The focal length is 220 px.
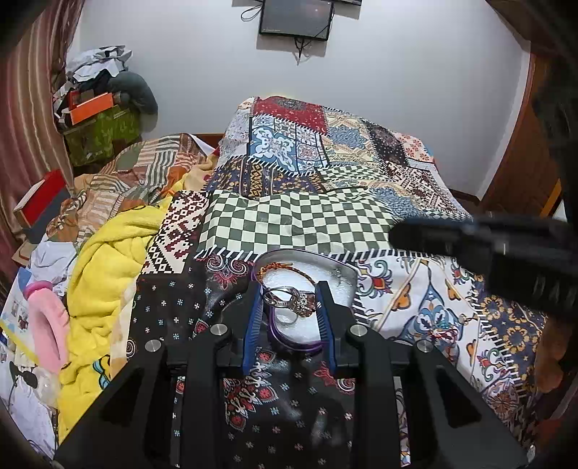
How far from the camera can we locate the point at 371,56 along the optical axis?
996 mm

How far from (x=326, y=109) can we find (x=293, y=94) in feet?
2.24

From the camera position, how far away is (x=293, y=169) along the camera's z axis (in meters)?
0.51

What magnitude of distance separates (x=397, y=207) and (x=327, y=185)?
0.15 meters

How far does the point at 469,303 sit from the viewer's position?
224 mm

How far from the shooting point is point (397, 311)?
210mm

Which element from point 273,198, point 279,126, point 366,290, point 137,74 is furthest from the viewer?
point 137,74

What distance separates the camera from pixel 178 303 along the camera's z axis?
18.8 cm

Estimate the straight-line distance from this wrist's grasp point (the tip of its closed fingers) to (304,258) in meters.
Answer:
0.10

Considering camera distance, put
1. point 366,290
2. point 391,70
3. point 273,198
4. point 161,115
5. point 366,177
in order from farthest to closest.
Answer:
point 161,115, point 391,70, point 366,177, point 273,198, point 366,290

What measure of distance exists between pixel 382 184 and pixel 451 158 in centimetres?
170.8

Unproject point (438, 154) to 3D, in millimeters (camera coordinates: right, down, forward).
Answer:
(1237, -653, 1467)

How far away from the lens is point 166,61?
93.9 cm

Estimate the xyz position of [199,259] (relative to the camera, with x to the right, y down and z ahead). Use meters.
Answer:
(-0.096, 0.029, 0.222)

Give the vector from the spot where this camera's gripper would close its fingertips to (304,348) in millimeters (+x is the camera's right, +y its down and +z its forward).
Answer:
(12, 54, 23)

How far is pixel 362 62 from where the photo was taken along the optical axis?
103.3 centimetres

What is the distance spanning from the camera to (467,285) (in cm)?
23.6

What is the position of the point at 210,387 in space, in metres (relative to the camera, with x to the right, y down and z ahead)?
(-0.024, 0.046, 0.051)

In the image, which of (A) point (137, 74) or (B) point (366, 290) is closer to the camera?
(B) point (366, 290)

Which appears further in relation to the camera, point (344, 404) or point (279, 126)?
point (279, 126)

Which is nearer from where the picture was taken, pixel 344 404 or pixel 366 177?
pixel 344 404

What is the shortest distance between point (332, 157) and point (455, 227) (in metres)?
0.51

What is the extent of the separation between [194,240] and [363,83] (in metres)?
1.44

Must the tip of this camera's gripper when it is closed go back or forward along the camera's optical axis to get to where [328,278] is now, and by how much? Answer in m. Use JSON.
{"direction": "forward", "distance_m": 0.082}

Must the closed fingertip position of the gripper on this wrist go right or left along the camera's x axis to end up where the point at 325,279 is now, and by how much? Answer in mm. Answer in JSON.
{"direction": "right", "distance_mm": 35}

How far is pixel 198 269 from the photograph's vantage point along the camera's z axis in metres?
0.21

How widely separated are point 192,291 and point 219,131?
1446 mm
